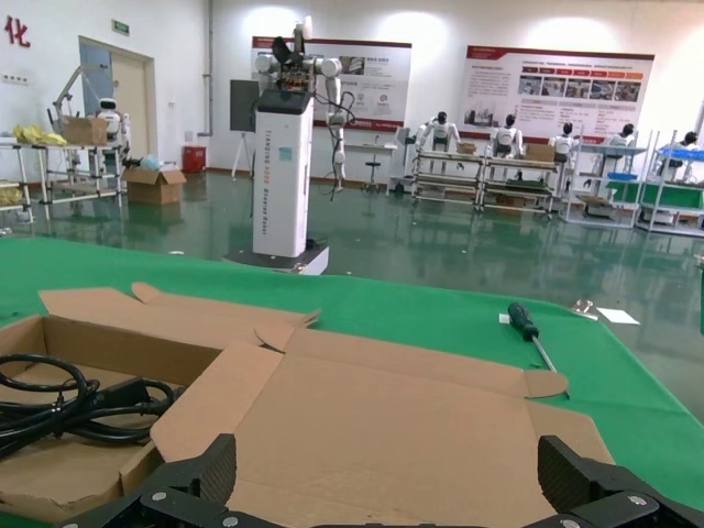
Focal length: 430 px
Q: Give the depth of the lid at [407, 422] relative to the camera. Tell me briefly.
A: Around 38 centimetres.
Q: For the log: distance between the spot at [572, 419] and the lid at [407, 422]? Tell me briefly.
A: approx 17 centimetres
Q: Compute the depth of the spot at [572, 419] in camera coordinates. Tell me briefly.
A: Approximately 41 centimetres.
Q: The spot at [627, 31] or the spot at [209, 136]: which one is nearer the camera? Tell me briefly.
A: the spot at [627, 31]
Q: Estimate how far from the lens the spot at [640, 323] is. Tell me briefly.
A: I'd say 278 centimetres.
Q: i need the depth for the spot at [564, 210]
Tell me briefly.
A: Somewhere near 575 centimetres.
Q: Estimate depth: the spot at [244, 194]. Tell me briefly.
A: Depth: 593 centimetres.
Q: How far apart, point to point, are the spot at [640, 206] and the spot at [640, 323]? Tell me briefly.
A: Roughly 320 centimetres.
